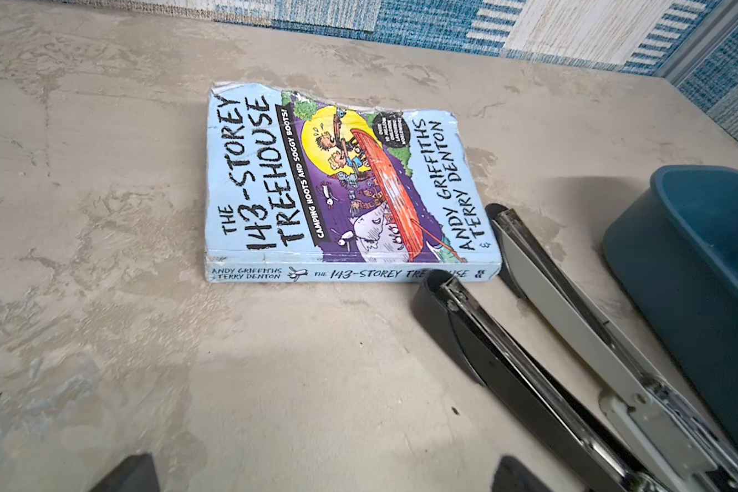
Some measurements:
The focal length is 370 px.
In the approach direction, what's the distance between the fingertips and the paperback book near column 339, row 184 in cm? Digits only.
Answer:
18.7
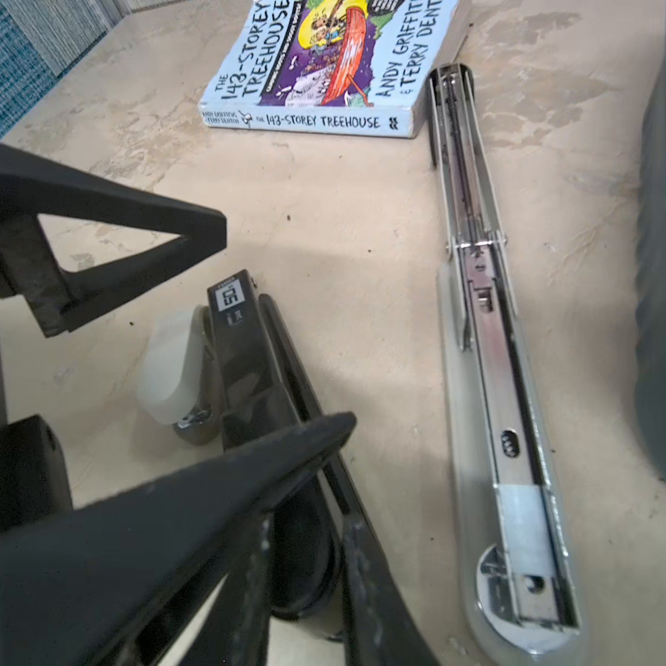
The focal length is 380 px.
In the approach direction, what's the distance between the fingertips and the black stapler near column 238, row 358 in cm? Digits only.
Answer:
6.7
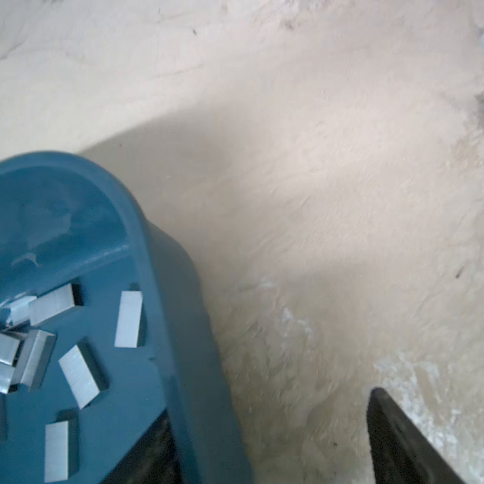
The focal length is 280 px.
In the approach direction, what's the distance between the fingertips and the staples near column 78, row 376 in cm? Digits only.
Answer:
3.6
